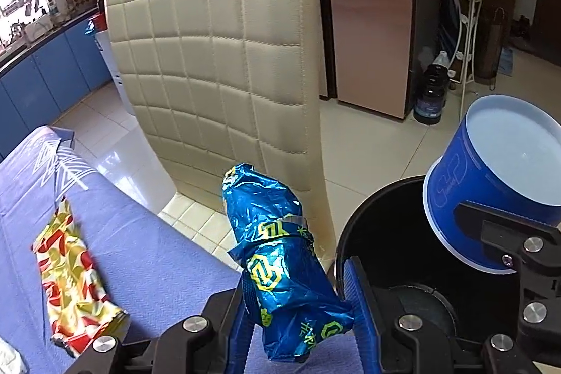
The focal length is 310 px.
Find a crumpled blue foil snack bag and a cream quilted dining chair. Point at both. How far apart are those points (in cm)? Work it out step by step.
Crumpled blue foil snack bag: pixel (283, 263), depth ≈ 9.3 cm
Cream quilted dining chair: pixel (222, 67), depth ≈ 34.0 cm
Gap in the image plane ≈ 18.9 cm
Depth gap = 34.0 − 9.3 = 24.7 cm
Distance = √(gap in the image plane² + depth gap²) = √(18.9² + 24.7²) = 31.1 cm
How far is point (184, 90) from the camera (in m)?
0.412
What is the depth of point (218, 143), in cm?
45.0
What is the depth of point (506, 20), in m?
1.419
